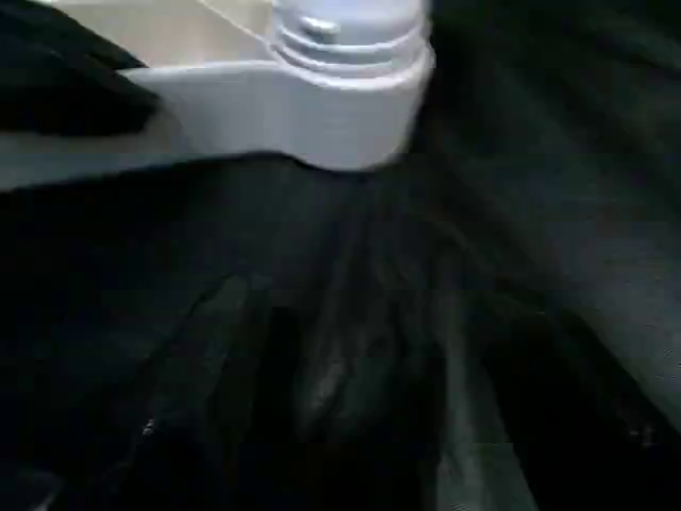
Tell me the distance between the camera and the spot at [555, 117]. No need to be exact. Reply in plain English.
The z-distance from the camera to the spot at [555, 117] is 22 cm.

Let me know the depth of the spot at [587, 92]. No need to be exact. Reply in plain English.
Seen from the camera, the spot at [587, 92] lies at a depth of 23 cm.

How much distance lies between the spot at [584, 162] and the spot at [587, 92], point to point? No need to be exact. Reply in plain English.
In the real scene, the spot at [584, 162] and the spot at [587, 92] are separated by 6 cm, point to point.

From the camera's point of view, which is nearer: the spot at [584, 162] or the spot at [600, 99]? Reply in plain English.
Looking at the spot at [584, 162] and the spot at [600, 99], the camera sits closer to the spot at [584, 162].

